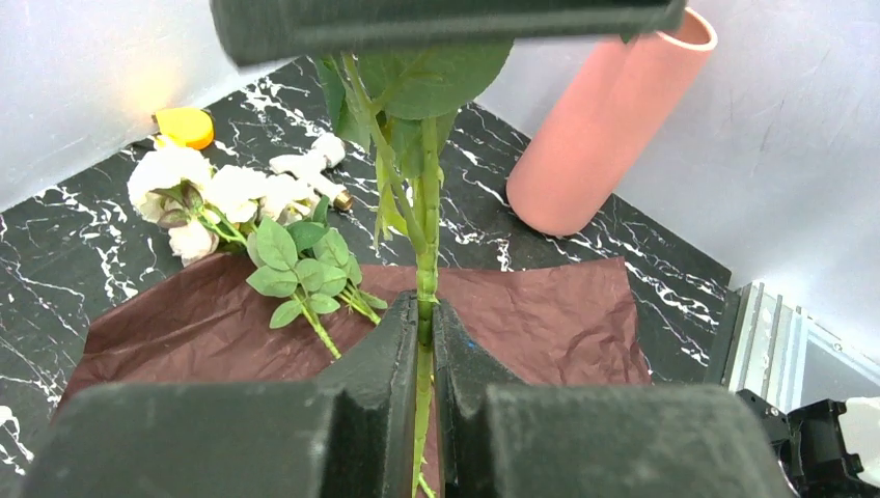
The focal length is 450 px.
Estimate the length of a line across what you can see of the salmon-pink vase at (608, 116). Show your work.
True size ≈ 10.4 cm
Endpoints: (568, 87), (647, 144)
Size in pixels = sqrt((647 - 568)^2 + (144 - 87)^2) = 97 px
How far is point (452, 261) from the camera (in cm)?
53.8
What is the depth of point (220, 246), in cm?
43.9
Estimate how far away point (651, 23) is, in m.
0.084
